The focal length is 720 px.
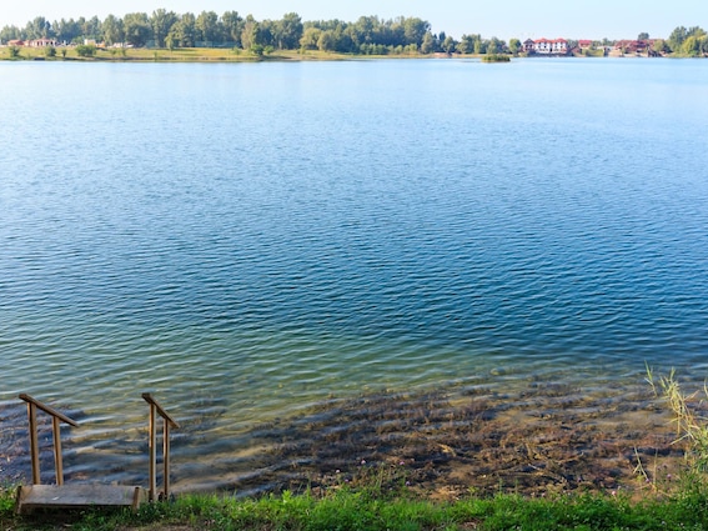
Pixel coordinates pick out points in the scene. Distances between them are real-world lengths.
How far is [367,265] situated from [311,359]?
8.18 meters

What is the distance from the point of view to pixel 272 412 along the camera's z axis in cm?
1619

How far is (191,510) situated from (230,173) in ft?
117

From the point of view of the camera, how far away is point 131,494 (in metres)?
10.4

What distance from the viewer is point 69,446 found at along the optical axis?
1444 cm

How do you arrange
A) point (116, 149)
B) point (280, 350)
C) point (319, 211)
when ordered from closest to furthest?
point (280, 350)
point (319, 211)
point (116, 149)

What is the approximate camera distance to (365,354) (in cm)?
1969

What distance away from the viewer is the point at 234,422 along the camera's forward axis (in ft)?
51.3

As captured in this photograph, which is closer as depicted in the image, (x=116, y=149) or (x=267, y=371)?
(x=267, y=371)

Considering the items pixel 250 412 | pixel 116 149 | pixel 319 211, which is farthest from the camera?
pixel 116 149

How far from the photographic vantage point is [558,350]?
19954 mm

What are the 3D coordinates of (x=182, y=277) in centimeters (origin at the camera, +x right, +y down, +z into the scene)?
(-608, 44, 2570)

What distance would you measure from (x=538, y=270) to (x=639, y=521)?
16893 mm

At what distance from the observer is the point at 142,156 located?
50.2 metres

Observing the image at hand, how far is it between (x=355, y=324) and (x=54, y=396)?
28.3 ft

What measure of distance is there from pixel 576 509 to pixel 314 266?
17.4 meters

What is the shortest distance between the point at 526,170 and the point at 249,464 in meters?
36.2

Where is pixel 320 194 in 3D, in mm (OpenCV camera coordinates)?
(-1813, -3828, 38849)

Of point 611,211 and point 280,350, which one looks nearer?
point 280,350

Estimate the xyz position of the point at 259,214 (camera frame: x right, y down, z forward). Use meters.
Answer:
(-4.54, -2.45, 34.54)

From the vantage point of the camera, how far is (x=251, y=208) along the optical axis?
35795 mm

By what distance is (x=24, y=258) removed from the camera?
2764cm

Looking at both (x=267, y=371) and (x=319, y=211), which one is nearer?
(x=267, y=371)
